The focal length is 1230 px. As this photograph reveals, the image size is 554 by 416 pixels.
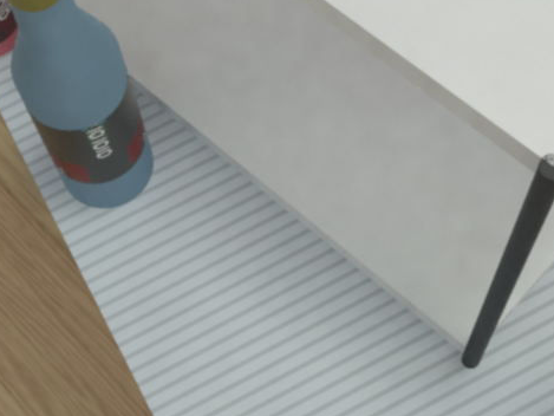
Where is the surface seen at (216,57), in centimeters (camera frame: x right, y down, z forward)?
(-3.9, -9.7, 78.7)

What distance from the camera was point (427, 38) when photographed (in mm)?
486

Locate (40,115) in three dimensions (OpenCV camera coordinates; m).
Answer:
(-0.126, -0.050, 0.651)

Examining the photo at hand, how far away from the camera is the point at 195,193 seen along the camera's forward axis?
0.769 metres

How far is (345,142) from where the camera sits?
0.762 m

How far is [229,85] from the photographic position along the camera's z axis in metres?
0.779

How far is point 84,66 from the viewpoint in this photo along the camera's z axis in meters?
0.623

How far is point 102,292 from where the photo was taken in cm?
74.7

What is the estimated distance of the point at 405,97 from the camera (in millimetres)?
771

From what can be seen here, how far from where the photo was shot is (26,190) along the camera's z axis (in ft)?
2.545

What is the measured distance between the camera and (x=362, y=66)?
781mm

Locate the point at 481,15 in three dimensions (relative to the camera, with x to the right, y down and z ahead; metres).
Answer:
(0.080, -0.076, 0.489)
